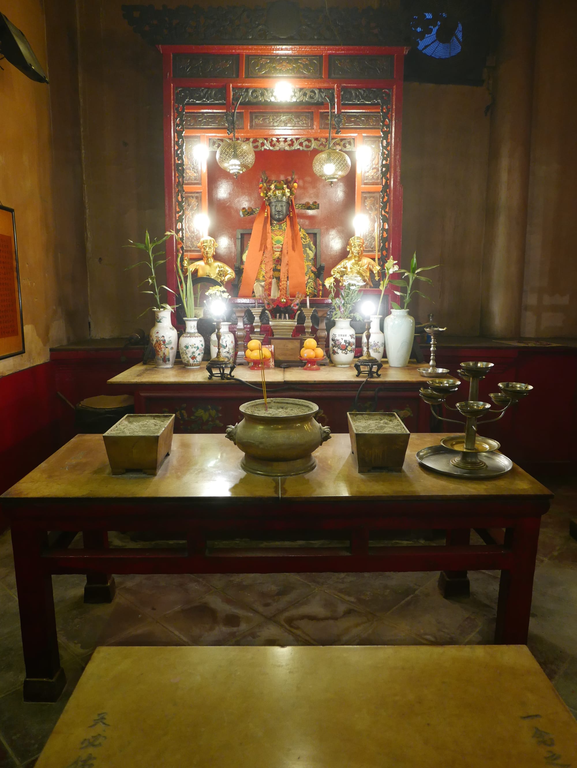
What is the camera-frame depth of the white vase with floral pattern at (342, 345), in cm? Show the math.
Edges: (342, 318), (342, 366)
True span parallel to the image plane ≈ 36.0 cm
Apparent span = 366 − 318 = 48 px
Focal length ≈ 520 px
Depth = focal length × true span / apparent span = 520 × 36.0 / 48 = 390.0 cm
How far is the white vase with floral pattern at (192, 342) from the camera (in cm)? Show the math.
Edges: (192, 317), (192, 367)
True span parallel to the image plane ≈ 37.0 cm
Apparent span = 367 − 317 = 50 px
Depth = focal length × true span / apparent span = 520 × 37.0 / 50 = 384.8 cm
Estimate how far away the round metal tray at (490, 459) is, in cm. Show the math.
Edges: (416, 457), (511, 468)
True span parallel to the image plane ≈ 37.0 cm
Apparent span = √((511 − 416)² + (468 − 457)²) = 96 px
Depth = focal length × true span / apparent span = 520 × 37.0 / 96 = 200.4 cm
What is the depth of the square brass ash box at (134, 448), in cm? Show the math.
Edges: (102, 438), (172, 438)
True span parallel to the image plane ≈ 25.2 cm
Apparent span = 172 − 102 = 70 px
Depth = focal length × true span / apparent span = 520 × 25.2 / 70 = 187.2 cm
